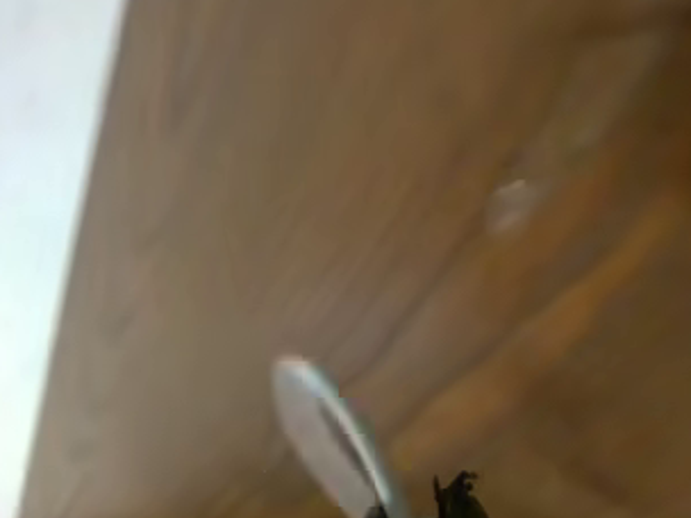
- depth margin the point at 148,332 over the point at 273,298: 0.143 m
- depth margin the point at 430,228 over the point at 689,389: 0.072 m
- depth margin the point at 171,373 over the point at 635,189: 0.271 m
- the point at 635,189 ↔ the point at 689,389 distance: 0.045 m
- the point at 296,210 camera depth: 0.292 m
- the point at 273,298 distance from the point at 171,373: 0.145 m
